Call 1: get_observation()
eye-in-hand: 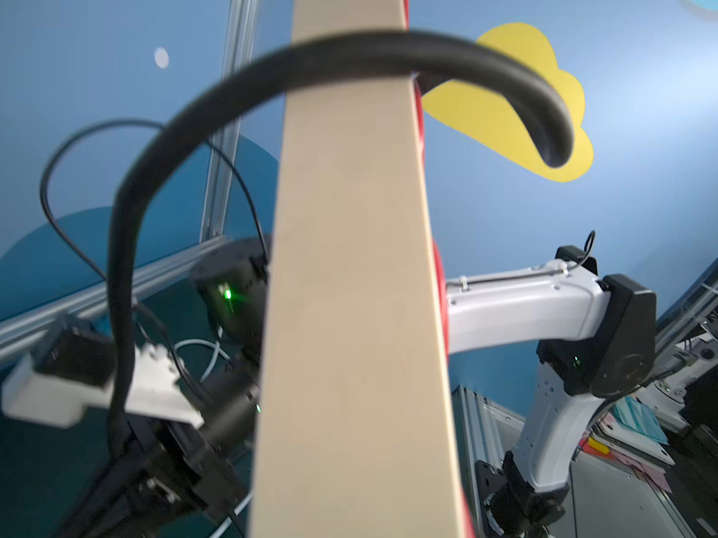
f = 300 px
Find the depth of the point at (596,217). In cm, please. 58.8 centimetres
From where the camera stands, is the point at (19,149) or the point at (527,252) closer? the point at (19,149)
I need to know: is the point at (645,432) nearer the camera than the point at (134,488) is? no
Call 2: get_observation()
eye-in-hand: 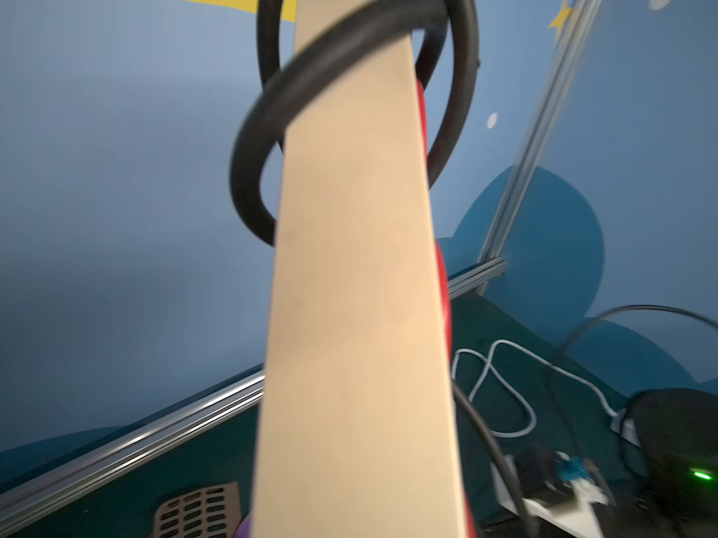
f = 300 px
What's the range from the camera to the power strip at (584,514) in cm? 18.8 centimetres
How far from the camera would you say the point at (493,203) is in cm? 69.0 centimetres
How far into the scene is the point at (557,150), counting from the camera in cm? 62.2 centimetres
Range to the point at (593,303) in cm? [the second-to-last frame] 25.8 centimetres
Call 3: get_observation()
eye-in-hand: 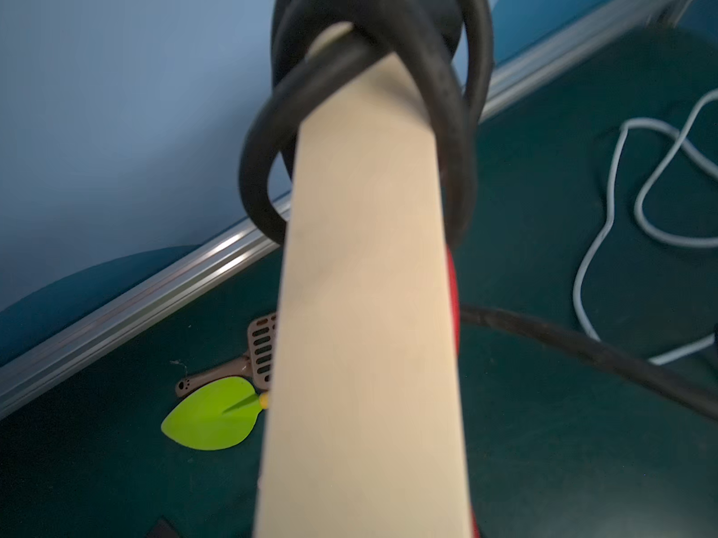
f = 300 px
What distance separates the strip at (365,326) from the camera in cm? 5.1 centimetres
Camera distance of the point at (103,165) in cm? 25.4 centimetres
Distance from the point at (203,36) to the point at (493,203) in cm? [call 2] 61.1 centimetres
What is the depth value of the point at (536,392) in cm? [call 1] 35.7 centimetres
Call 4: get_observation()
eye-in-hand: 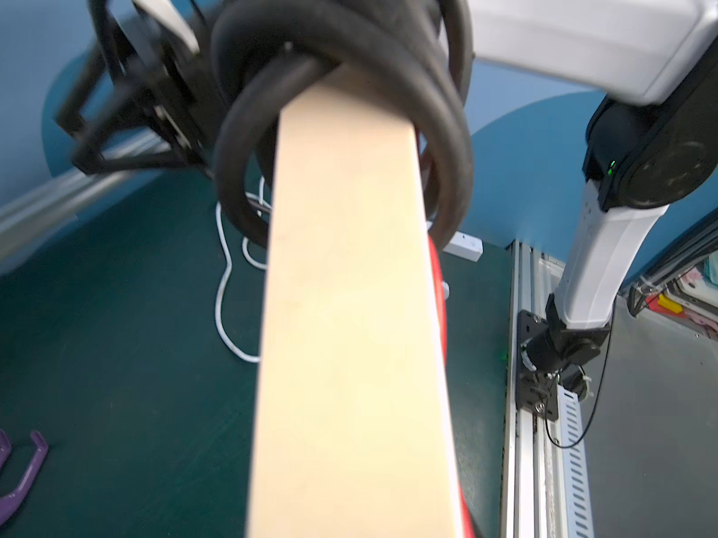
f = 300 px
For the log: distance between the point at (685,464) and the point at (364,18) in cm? 77.1 centimetres
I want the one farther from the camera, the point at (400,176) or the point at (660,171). the point at (660,171)
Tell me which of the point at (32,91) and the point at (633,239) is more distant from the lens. the point at (32,91)
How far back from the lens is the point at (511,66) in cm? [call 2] 50.6 centimetres
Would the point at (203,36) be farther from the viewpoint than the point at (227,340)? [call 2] no
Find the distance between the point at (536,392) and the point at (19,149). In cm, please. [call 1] 65.2 centimetres
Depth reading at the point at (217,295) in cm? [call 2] 38.5 centimetres
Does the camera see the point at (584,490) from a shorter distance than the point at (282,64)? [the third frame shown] no
